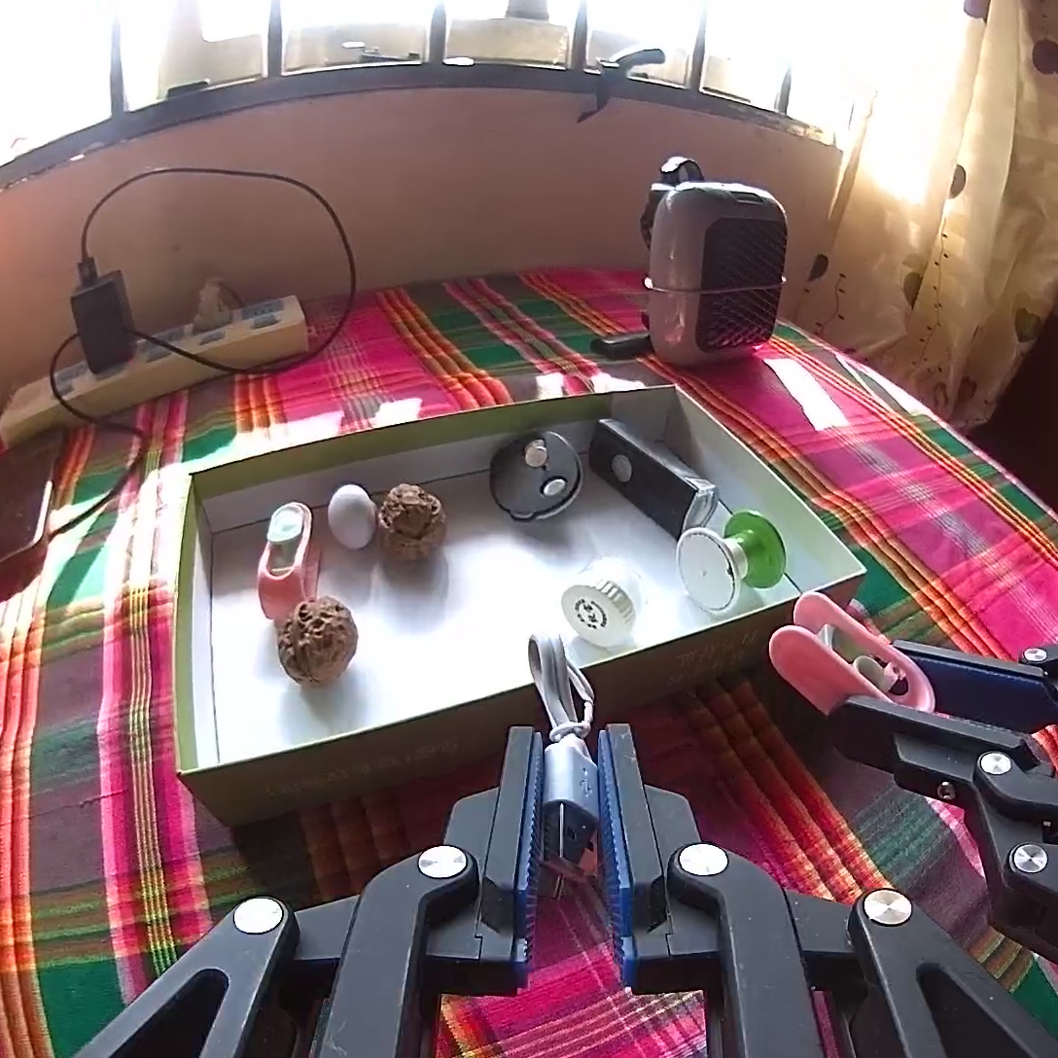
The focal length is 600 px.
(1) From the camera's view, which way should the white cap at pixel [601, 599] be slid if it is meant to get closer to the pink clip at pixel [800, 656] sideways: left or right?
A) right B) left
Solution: A) right
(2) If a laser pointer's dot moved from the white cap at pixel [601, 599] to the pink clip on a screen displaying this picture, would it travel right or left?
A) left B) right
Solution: B) right
